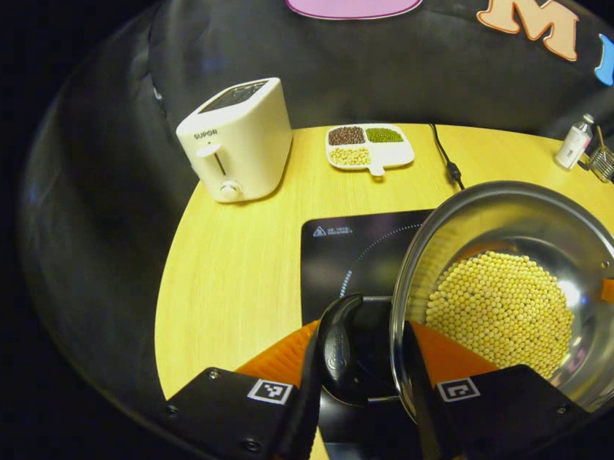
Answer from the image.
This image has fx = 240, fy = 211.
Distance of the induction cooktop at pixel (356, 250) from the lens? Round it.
around 22 centimeters
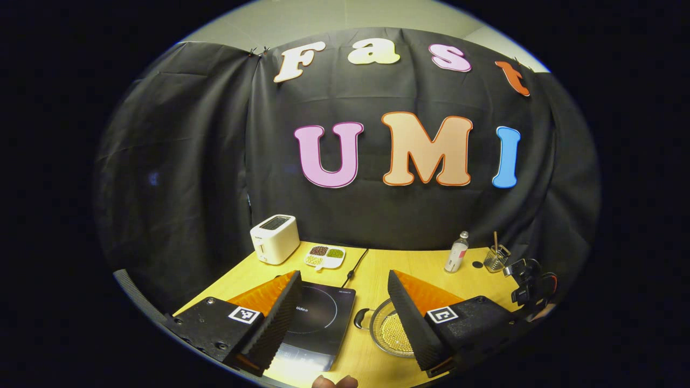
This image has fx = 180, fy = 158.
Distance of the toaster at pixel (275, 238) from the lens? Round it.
around 57 centimeters
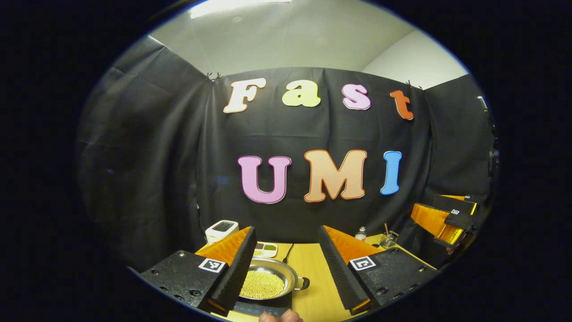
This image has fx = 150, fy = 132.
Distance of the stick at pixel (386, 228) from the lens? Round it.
around 59 centimeters
